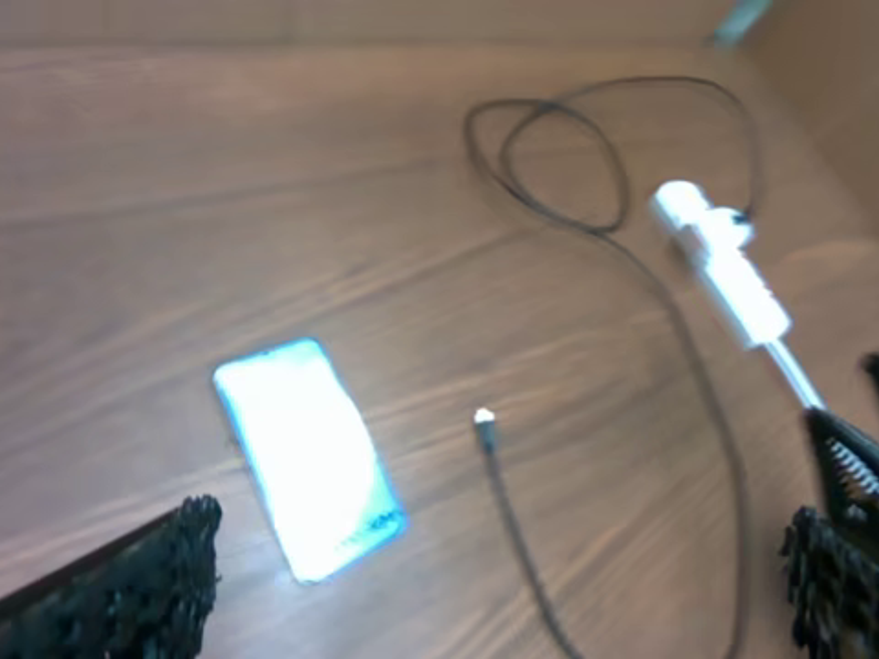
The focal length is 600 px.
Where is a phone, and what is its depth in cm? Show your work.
Position in the image: (332, 504)
Endpoints: (265, 350), (355, 559)
Span in pixels = √((355 − 265)² + (559 − 350)²) = 228 px
Actual span ≈ 15.9 cm
Depth = focal length × actual span / span in pixels = 600 × 15.9 / 228 = 41.8 cm
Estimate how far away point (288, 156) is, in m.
0.520
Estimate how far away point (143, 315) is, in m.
0.413
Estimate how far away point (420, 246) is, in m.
0.533
